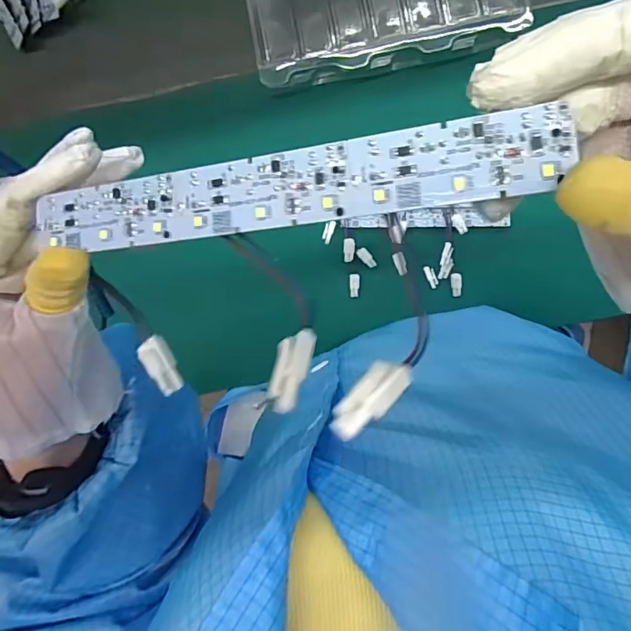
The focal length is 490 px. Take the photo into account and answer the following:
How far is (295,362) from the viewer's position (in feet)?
0.567

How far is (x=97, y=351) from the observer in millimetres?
253

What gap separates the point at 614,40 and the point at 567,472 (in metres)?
0.183

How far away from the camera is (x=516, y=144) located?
0.122m

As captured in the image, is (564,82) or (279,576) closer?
(564,82)

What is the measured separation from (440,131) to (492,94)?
1.8 cm

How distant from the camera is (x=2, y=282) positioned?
21.2 centimetres

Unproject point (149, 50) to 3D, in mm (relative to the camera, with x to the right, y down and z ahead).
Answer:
(-228, -376, 661)

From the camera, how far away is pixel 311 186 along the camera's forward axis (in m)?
0.149

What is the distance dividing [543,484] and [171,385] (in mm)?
165

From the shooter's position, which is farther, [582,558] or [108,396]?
[108,396]

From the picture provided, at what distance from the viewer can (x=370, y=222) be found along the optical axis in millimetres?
552

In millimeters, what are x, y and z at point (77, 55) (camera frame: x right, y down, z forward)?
(-293, -330, 601)

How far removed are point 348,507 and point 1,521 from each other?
0.623 feet

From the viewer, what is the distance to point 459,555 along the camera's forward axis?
197mm

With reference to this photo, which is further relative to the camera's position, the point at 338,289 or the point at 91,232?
the point at 338,289

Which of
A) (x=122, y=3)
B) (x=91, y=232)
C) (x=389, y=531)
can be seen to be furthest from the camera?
(x=122, y=3)

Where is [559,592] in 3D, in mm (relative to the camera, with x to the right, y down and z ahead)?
(86, 92, 180)

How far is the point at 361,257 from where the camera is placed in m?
0.557

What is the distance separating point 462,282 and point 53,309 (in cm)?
43.9

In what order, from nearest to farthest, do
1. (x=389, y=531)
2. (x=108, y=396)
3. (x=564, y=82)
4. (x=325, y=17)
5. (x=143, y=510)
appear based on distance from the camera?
(x=564, y=82) < (x=389, y=531) < (x=108, y=396) < (x=143, y=510) < (x=325, y=17)

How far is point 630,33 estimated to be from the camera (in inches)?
4.07

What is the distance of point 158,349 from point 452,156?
6.23 inches
